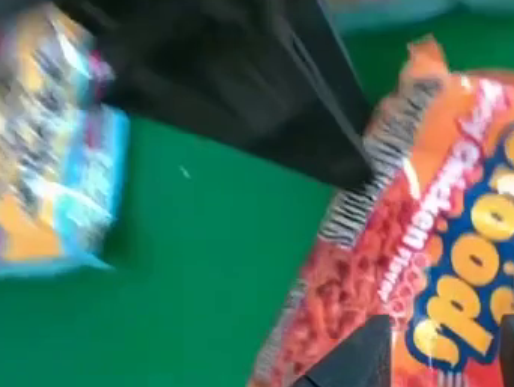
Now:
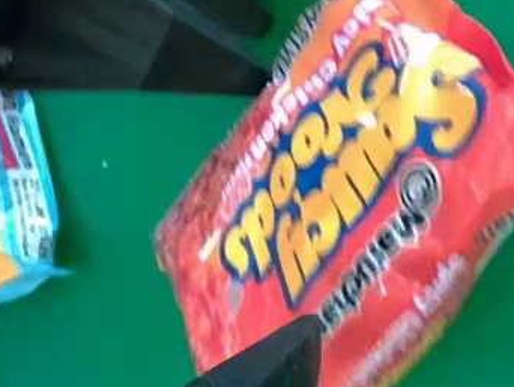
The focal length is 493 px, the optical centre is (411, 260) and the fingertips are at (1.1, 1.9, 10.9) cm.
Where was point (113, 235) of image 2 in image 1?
[172, 245]
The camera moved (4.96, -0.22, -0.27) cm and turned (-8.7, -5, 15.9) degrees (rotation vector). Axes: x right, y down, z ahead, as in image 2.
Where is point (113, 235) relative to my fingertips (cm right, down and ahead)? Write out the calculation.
Match in image 1: (172, 245)
Lens distortion: small
Corrected for the turn = (172, 245) rotated by (8.7, 5, -15.9) degrees = (216, 231)
Disparity in x = 216 - 113 = 103 px
Pixels from centre = 216 - 411 = -195 px
Depth = (focal length * move right - pixels from centre * move ahead) / disparity = (493 * 4.96 - (-195) * (-0.27)) / 103 = (2445.28 - 52.65) / 103 = 2392.63 / 103 = 23.2 cm
Right of the camera = (x - centre x) * depth / focal length = (113 - 411) * 23.2 / 493 = -14.0 cm
Down from the camera = (y - centre y) * depth / focal length = (235 - 260) * 23.2 / 493 = -1.2 cm
From the fingertips = (right, down, depth) - fingertips = (-14.0, -1.2, 23.2) - (1.1, 1.9, 10.9) = (-15.1, -3.1, 12.3) cm
Between the fingers? no
